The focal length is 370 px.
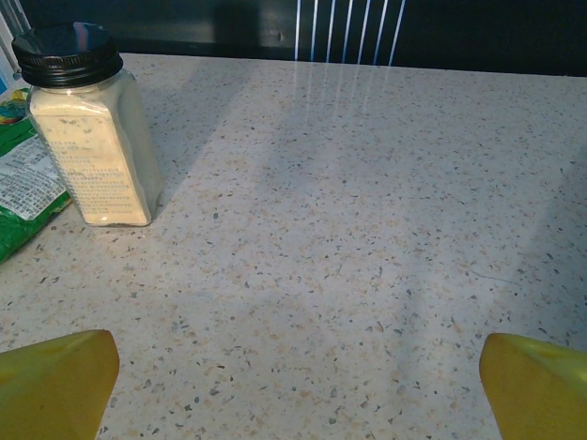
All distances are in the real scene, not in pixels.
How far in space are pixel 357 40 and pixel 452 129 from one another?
167 millimetres

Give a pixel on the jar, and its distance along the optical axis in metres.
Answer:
(85, 135), 0.175 metres

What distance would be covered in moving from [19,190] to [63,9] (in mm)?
297

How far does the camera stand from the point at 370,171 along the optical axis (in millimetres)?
277

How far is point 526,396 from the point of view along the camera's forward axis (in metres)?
0.076

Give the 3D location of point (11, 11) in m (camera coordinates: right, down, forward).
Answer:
(-0.297, -0.220, 0.380)

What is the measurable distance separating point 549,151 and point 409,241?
0.178m

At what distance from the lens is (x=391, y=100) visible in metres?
0.354

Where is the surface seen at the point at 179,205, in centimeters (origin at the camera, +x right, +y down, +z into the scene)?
(-7.6, -0.9, 24.3)

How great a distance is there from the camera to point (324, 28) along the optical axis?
0.404 m

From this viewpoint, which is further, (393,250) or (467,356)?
(393,250)

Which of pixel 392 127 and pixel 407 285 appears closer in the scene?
pixel 407 285

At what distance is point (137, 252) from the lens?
214mm

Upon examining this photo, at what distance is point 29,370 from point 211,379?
0.107 meters

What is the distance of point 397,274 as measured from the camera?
0.694 feet

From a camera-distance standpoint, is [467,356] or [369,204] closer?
[467,356]

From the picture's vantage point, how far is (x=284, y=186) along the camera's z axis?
0.261m

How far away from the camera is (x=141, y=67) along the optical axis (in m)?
0.384
